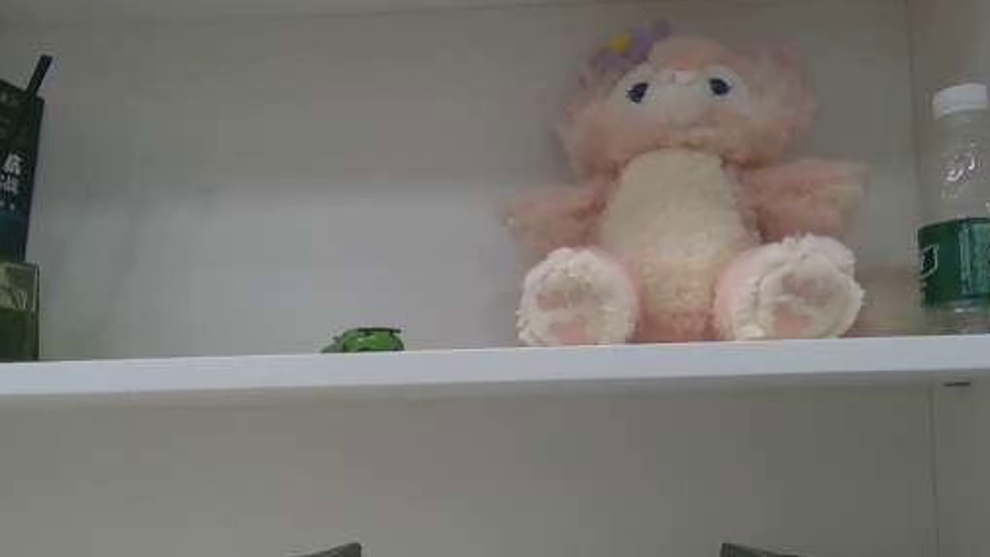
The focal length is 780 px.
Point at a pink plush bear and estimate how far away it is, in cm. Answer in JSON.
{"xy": [689, 238], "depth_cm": 50.7}
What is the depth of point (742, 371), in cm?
40.8
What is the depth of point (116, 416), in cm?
66.6
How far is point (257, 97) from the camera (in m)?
0.674
